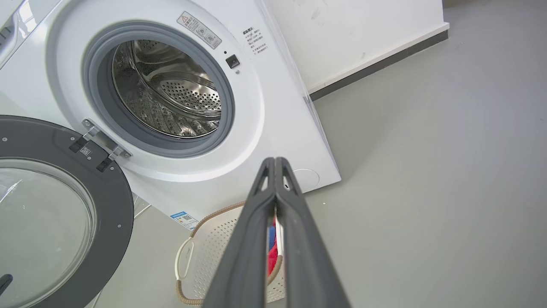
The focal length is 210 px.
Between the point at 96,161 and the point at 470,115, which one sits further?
the point at 470,115

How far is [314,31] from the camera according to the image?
901 mm

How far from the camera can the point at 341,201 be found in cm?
63.6

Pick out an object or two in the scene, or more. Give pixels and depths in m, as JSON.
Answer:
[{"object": "door", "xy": [55, 205], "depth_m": 0.440}]

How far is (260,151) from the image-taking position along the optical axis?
22.15 inches

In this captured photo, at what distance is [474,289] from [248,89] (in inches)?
23.40

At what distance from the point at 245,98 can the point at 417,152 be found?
531 millimetres

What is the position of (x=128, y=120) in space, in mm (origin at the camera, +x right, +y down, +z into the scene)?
(-388, -85, 567)

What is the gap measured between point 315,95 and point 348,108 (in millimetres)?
214

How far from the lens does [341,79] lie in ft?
3.376

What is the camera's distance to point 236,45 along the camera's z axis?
0.411 metres

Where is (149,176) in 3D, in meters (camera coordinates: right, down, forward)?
(-0.361, 0.073, 0.621)

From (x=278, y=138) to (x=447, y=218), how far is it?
17.18 inches

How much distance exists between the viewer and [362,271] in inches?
19.04

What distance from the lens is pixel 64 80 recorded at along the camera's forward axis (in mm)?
453

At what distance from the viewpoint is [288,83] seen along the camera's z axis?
0.444 m

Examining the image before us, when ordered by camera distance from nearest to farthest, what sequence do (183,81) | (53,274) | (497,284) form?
(497,284) < (53,274) < (183,81)

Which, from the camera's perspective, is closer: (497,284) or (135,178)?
(497,284)
